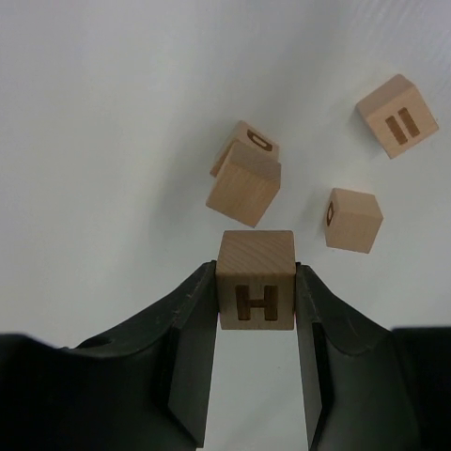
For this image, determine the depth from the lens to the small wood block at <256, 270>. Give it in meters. 0.133 m
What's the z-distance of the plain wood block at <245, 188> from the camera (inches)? 7.4 in
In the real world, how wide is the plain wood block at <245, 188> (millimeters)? 30 mm
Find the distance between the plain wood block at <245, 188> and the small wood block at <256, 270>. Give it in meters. 0.065 m
